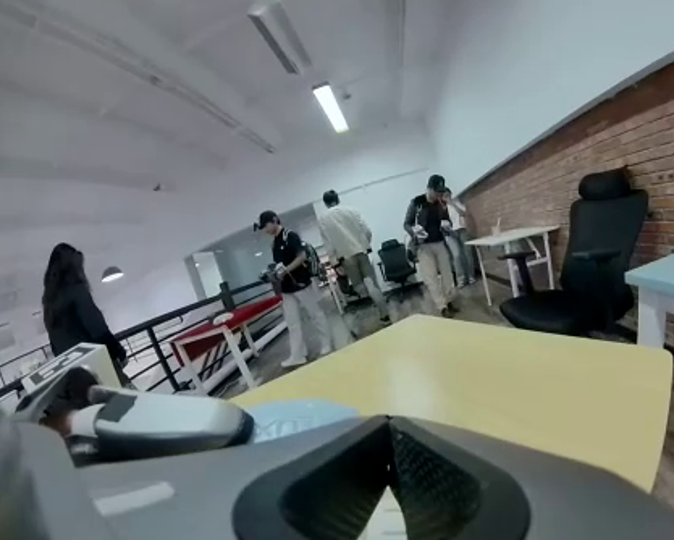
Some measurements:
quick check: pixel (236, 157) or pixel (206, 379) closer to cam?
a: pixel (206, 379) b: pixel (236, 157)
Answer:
a
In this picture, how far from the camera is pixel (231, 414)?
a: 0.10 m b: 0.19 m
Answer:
a
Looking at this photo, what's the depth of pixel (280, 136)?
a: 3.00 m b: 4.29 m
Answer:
b
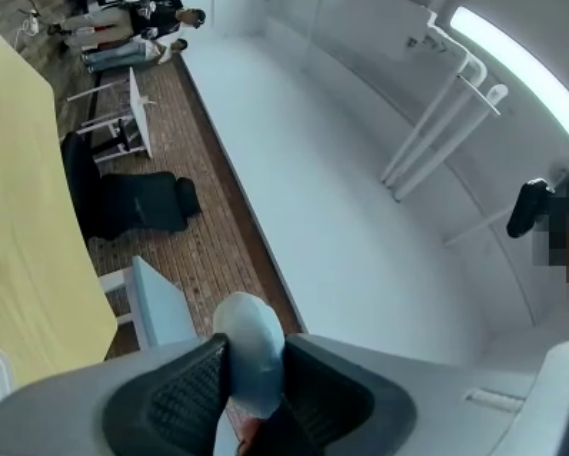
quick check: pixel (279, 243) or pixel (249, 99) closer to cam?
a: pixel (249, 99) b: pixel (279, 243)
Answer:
b
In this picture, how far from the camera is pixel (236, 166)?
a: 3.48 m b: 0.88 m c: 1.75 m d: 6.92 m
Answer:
c
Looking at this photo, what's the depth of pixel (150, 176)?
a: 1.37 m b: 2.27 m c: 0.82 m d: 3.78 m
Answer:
a
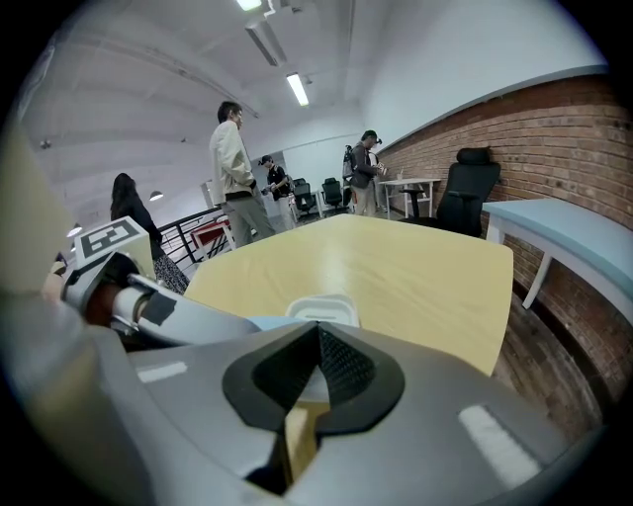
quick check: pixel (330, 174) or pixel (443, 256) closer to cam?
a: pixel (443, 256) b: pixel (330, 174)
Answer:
a
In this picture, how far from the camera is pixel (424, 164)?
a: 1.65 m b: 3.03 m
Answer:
a
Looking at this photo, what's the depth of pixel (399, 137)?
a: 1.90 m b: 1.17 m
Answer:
a
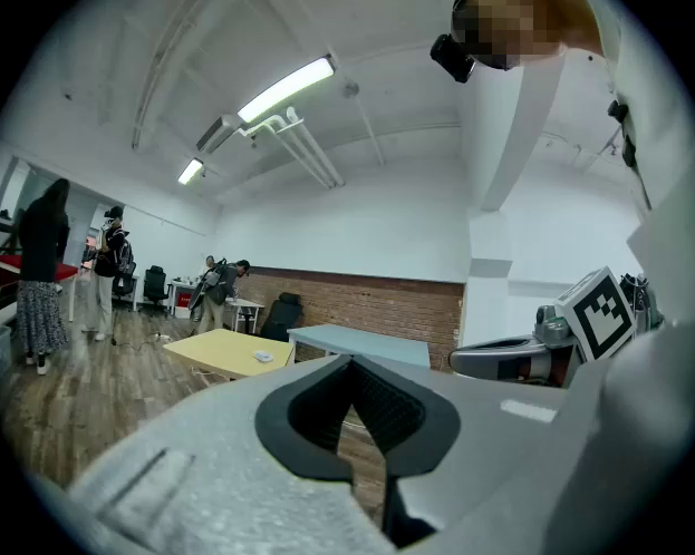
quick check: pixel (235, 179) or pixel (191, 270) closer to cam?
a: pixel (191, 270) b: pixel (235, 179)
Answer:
b
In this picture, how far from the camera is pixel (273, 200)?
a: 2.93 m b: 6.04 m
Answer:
a
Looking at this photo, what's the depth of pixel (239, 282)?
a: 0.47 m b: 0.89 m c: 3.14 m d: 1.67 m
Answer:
c
